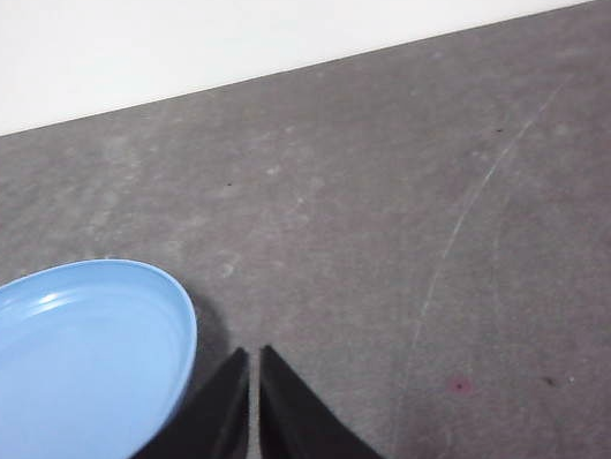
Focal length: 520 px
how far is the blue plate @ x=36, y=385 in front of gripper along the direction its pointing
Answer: 5.9 in
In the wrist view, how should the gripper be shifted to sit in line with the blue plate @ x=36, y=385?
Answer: left by 5.0 in, down by 4.6 in
